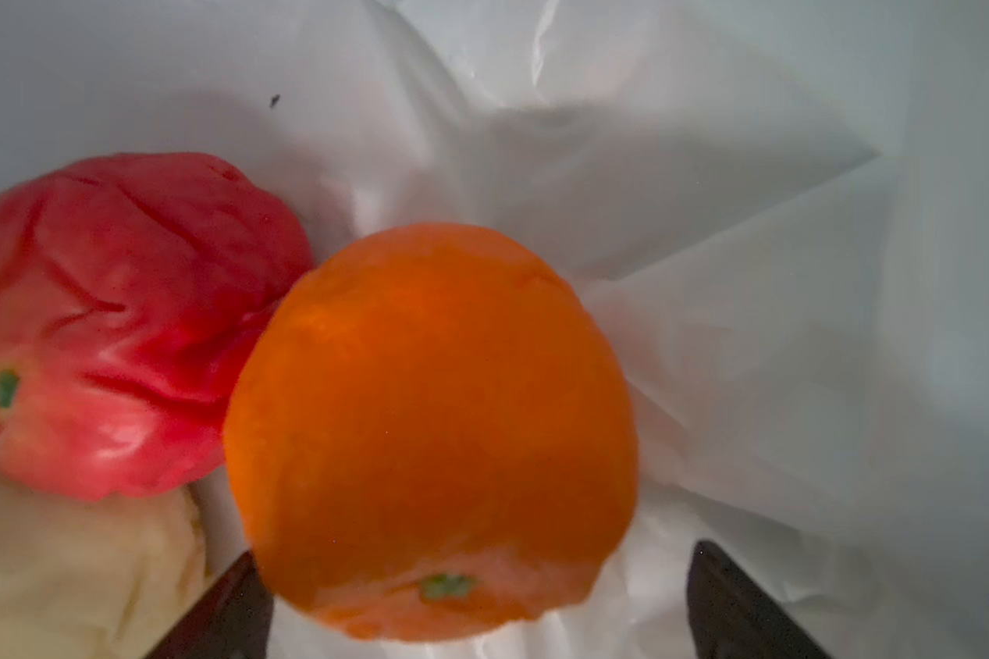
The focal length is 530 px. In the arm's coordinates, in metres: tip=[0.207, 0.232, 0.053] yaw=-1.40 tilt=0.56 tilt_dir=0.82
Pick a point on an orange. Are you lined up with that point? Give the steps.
Orange: pixel (432, 430)
Going straight down, the gripper lands at: (465, 570)
Gap right in the image ≈ 0.002 m
Gap up in the image ≈ 0.029 m
Image right, in the arm's axes = (cos(yaw), sin(yaw)) = (cos(-1.40), sin(-1.40)) = (0.170, -0.985)
Image up, in the arm's axes = (-sin(yaw), cos(yaw)) = (0.985, 0.170)
Move = gap right * image right + gap up * image up = 0.002 * (0.170, -0.985) + 0.029 * (0.985, 0.170) = (0.029, 0.003) m
Goal = tip + move = (0.207, 0.232) + (0.029, 0.003) = (0.236, 0.235) m
Distance to move = sqrt(0.029^2 + 0.003^2) = 0.029 m
Lined up (within 0.02 m)? 0.029 >= 0.02, so no
